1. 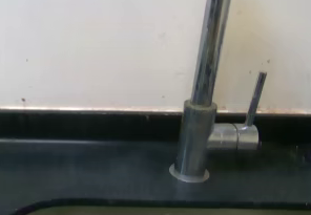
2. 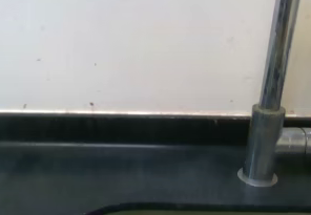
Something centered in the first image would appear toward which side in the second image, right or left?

right

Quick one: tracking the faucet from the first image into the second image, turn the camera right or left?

right

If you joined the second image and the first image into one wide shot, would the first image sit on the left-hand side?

no

